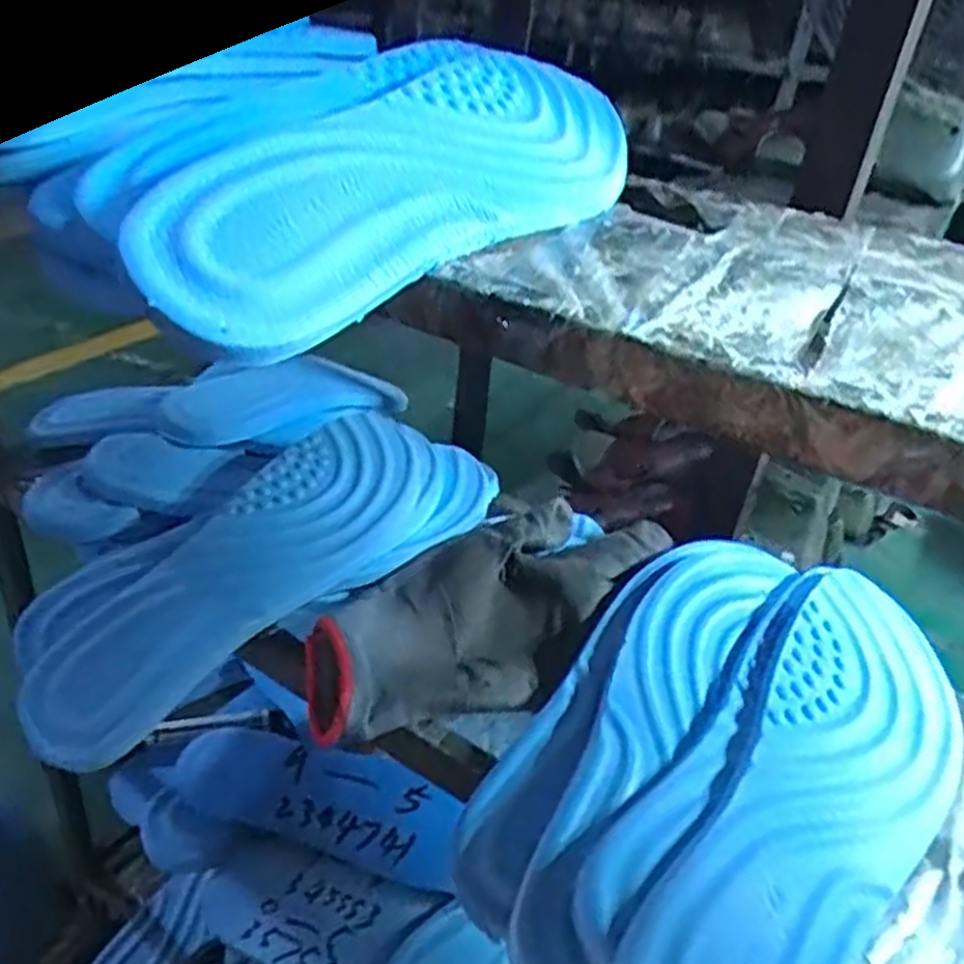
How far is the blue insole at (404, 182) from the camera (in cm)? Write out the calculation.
Edge pixels: (146, 299), (596, 88)
True span: about 16.9 cm
Span in the image = sqrt((596 - 146)^2 + (299 - 88)^2) = 497 px
Focal length: about 810 px
Depth = focal length * true span / span in the image = 810 * 16.9 / 497 = 27.5 cm
